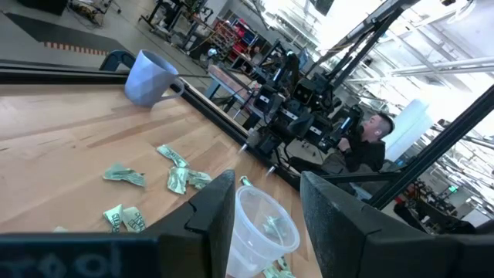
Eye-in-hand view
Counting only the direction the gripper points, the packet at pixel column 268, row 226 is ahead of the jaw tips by 218 mm.
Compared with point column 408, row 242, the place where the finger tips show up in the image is higher.
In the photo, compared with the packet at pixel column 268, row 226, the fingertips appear higher.
